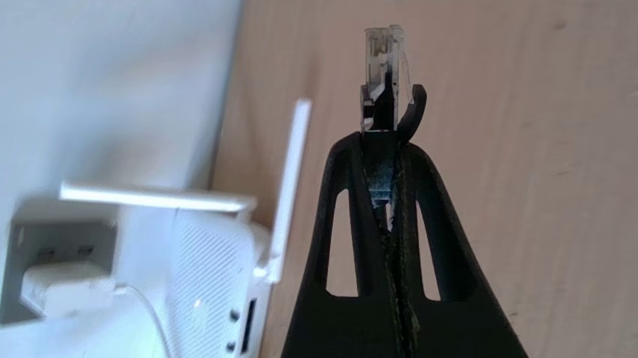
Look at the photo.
Input: If the photo were mistakenly rotated 180 degrees and then flipped top-to-bottom, which side of centre would the white adapter be on, right or left? Answer in JSON.
Output: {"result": "right"}
Input: If you stood in front of the camera looking at it, would the white adapter be on your left? Answer in JSON.
Output: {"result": "no"}
